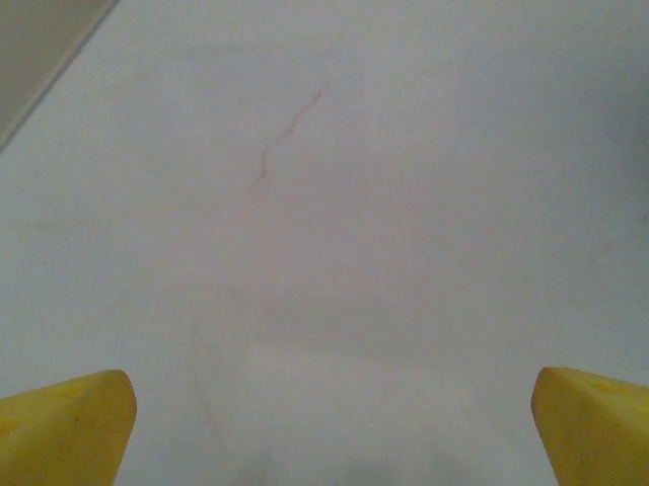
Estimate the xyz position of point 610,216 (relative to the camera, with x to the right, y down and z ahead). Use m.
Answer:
(0.149, -0.014, 0.206)

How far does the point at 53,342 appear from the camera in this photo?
0.626 feet

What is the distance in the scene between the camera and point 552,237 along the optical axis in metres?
0.201

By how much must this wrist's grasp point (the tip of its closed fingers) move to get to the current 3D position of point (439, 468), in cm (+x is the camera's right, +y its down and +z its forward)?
(4.3, 5.2, 5.9)

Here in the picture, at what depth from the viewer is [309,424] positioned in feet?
0.537

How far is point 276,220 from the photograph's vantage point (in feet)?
0.719

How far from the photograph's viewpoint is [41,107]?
287 mm

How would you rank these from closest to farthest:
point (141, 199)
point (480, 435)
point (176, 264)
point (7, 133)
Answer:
point (480, 435)
point (176, 264)
point (141, 199)
point (7, 133)

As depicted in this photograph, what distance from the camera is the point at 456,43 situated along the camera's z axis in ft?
0.962

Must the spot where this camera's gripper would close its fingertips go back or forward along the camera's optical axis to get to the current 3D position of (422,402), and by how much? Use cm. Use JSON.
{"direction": "forward", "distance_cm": 7.2}

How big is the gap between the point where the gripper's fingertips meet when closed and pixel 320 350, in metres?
0.088

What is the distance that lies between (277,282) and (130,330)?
0.074 metres

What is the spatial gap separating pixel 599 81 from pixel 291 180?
0.216m

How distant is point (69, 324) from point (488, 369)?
0.652ft

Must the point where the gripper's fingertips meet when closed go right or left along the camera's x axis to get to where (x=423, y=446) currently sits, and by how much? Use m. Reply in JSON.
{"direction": "right", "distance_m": 0.037}

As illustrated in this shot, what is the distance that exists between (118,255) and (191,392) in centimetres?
8.9

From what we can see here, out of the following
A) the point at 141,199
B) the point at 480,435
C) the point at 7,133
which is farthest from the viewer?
the point at 7,133

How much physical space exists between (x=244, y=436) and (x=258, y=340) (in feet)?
0.133

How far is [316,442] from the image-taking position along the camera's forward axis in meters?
0.160

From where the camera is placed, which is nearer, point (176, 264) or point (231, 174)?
point (176, 264)

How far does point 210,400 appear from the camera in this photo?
0.172m

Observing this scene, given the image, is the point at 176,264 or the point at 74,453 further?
the point at 176,264

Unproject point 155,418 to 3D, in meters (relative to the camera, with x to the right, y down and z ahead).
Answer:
(-0.073, 0.076, 0.169)

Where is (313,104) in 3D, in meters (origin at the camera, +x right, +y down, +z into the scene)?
(-0.008, -0.092, 0.267)

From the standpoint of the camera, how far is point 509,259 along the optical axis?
0.197m

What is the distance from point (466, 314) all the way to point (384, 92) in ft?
0.530

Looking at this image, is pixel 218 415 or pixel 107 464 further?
pixel 218 415
